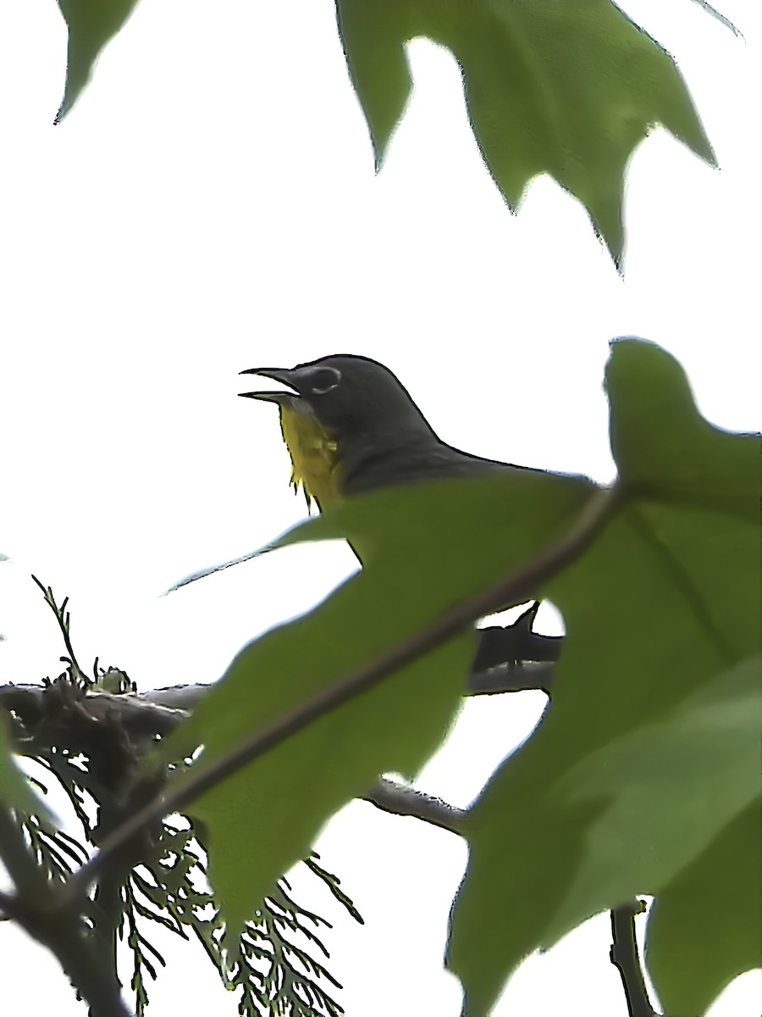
> I'd like to know the distance between the spot at 639,519 and the bird at 374,454. Answer in a sentence.
A string stretched from the spot at 639,519 to the bird at 374,454 would measure 18.7 cm.
> If I'm looking through this camera, how far away is the bird at 374,454? Answer in a sentence.
From the look of it, the bird at 374,454 is 36.6 cm from the camera.
> Along the viewing direction, how far away is the spot at 253,824? Answer in a sentence.
The camera sees the spot at 253,824 at a depth of 17.8 cm.
> Depth of the spot at 686,504 from the viewer? Answer in a sentence.
From the look of it, the spot at 686,504 is 18.0 cm from the camera.
> Compute the depth of the spot at 709,501 in camera coordinates. Answer in a sentence.
From the viewpoint of this photo, the spot at 709,501 is 18.0 cm away.
> Depth reading at the spot at 639,519? Answer in a sentence.
The camera is separated from the spot at 639,519 by 18.1 cm.
